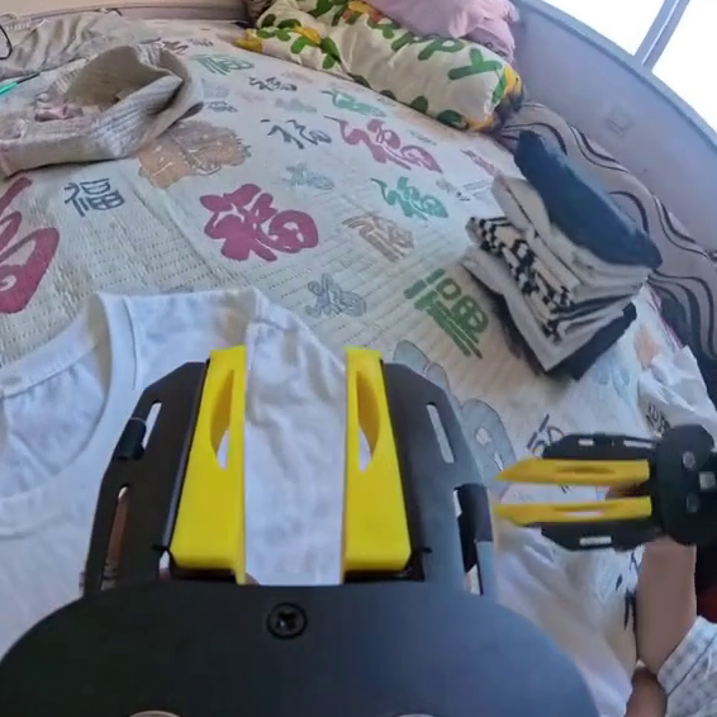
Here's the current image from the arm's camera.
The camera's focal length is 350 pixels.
Q1. Point to a patterned bedspread, then give the depth in millimetres.
A1. 253,215, 365mm

Q2. Would you say the beige garment sits under 200mm away from the camera?
A2. No.

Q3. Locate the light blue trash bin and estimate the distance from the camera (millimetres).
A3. I'd need a view that shows the light blue trash bin, and this one doesn't.

